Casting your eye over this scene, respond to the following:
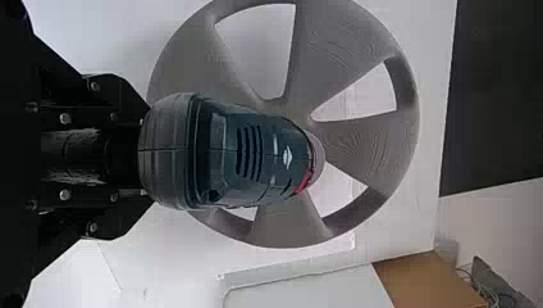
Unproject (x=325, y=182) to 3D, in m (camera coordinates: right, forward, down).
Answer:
(0.084, 0.420, 0.041)

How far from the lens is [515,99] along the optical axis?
1091 millimetres

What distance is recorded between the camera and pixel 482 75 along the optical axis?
3.379 ft

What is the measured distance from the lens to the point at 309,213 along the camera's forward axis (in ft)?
1.08

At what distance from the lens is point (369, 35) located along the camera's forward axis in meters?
0.24

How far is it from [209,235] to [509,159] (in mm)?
1379

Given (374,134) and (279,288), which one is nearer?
(374,134)

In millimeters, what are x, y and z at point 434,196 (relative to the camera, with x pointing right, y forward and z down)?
(687, 1151, 172)

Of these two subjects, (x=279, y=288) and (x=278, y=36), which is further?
(x=279, y=288)

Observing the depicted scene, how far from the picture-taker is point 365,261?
122.7 cm

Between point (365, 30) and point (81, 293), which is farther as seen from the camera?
point (81, 293)

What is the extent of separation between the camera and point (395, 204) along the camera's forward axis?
1.14 meters

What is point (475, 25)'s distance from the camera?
95.2 centimetres

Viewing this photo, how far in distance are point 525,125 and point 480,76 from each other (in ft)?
1.12

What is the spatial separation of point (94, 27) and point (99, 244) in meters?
0.30

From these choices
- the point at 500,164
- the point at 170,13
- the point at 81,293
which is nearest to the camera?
the point at 170,13

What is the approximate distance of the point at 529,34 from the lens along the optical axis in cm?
99.6

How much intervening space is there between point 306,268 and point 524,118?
110.2cm

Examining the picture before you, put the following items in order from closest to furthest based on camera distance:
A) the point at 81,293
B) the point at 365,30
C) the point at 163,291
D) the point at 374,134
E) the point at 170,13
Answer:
1. the point at 365,30
2. the point at 374,134
3. the point at 170,13
4. the point at 81,293
5. the point at 163,291

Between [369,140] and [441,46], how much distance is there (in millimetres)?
873

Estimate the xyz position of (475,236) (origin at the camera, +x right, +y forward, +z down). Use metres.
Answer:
(1.018, 1.360, 0.401)

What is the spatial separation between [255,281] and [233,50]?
1.10 m

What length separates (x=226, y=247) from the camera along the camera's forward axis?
17.21 inches
